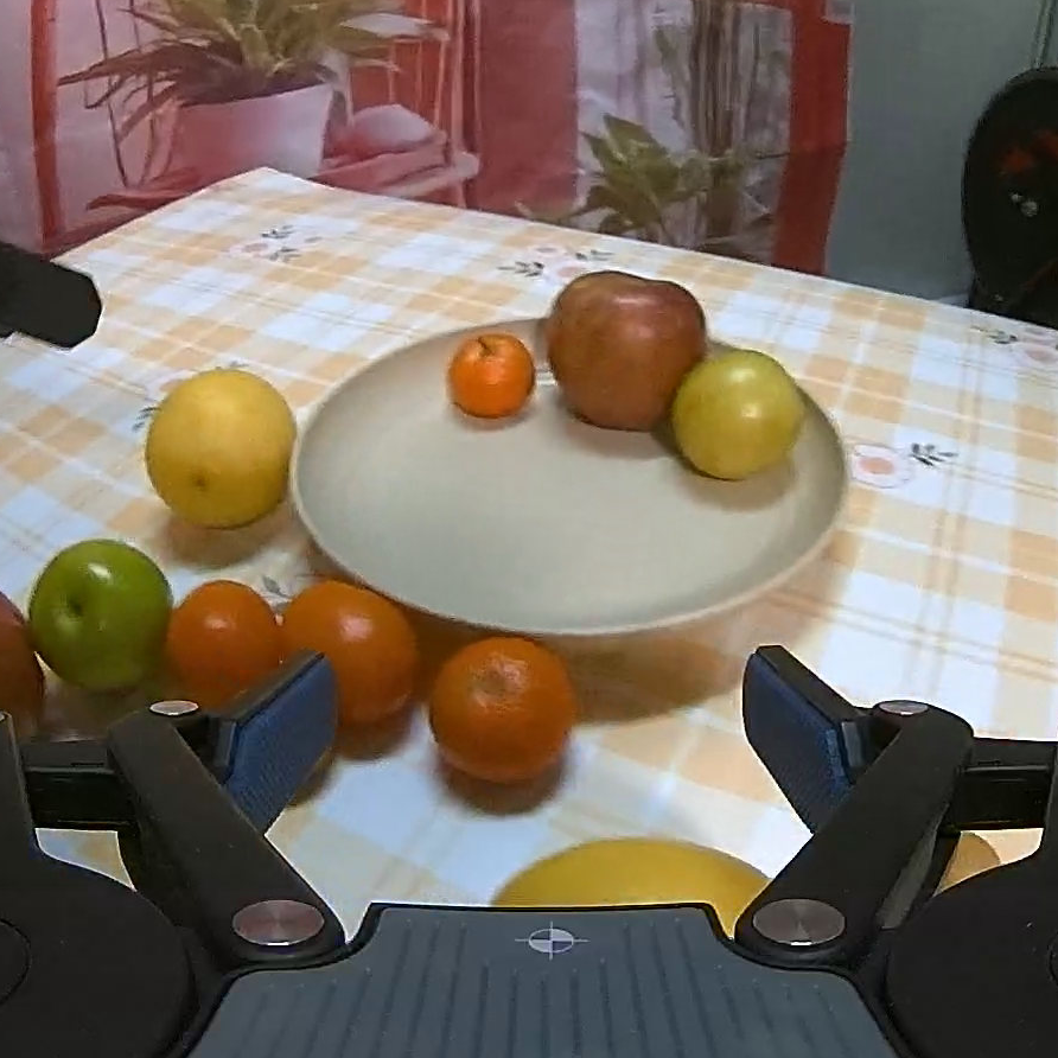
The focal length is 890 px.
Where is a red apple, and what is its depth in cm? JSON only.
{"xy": [626, 351], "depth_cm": 32.8}
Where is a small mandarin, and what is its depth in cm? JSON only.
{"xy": [490, 375], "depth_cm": 35.3}
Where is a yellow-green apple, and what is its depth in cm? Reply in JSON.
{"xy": [737, 416], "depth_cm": 30.4}
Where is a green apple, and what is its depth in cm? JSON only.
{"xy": [99, 612], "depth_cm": 22.4}
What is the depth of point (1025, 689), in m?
0.238
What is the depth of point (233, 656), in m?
0.229
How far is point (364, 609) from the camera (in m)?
0.236
